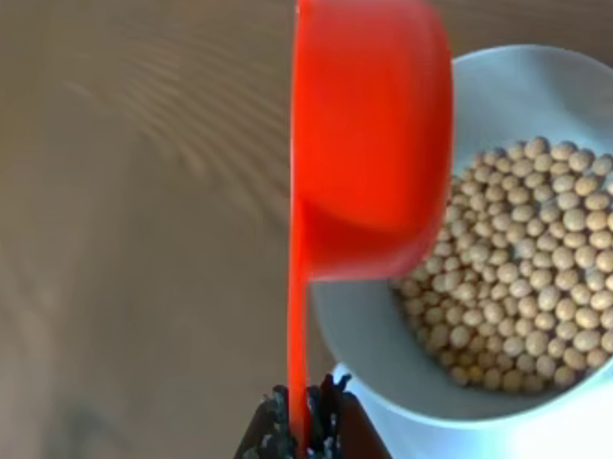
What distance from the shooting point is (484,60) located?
19.5cm

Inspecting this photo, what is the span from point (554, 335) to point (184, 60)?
1.385 ft

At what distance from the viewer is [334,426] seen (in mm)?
81

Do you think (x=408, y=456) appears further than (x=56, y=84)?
No

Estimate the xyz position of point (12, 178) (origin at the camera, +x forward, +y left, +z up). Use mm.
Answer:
(744, 370, 64)

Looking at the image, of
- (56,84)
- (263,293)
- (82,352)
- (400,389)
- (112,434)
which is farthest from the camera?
(56,84)

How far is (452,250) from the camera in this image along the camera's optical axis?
0.722ft

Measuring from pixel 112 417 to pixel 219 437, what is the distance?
122 mm

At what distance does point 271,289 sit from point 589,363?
20.4 centimetres

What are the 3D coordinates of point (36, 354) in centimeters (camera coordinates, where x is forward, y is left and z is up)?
(54.4, 24.9, -11.5)

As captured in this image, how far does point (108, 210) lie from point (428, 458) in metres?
0.40

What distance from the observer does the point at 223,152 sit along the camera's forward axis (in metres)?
0.44

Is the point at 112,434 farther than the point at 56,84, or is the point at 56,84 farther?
the point at 56,84

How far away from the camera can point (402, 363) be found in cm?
20.8

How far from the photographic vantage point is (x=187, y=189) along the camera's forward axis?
1.491 feet

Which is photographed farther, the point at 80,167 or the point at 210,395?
the point at 80,167

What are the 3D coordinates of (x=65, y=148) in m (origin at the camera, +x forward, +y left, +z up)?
(0.649, 0.263, 0.088)

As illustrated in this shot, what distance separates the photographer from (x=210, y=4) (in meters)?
0.53

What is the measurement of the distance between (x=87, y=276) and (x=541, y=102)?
0.43 metres

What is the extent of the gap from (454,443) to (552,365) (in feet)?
0.15

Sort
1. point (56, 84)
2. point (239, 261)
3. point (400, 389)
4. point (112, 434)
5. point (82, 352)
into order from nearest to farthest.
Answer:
point (400, 389) → point (239, 261) → point (112, 434) → point (82, 352) → point (56, 84)

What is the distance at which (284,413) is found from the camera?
3.49 inches

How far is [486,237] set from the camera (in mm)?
213
